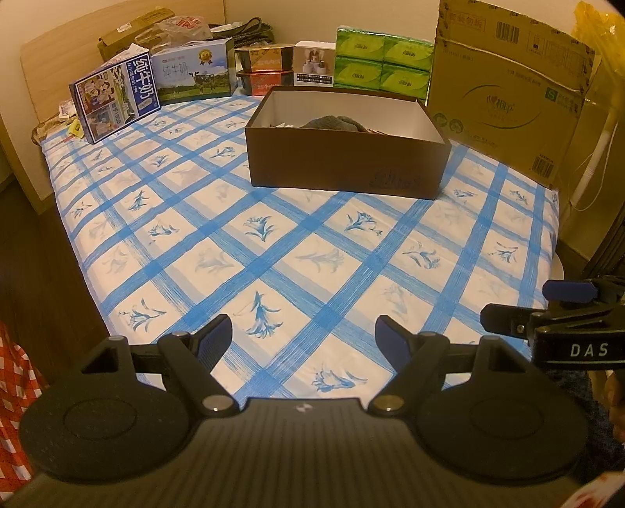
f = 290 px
The distance between the lens and the bed at 273,250 is 0.415m.
The distance between the lens and the point at 396,152 is 0.436m.
As for the point at 273,333 and the brown shoebox at 344,164, the farther away is the brown shoebox at 344,164.
From where the picture was taken, the big cardboard box at 508,97 is about 0.492m away.
Relative to the camera, the point at 393,77 sits at a depth of 0.658m.
Of the point at 388,84 and the point at 372,186, the camera is closer to the point at 372,186.
Of the point at 408,386 and the point at 193,212, the one in front from the camera's view is the point at 408,386.
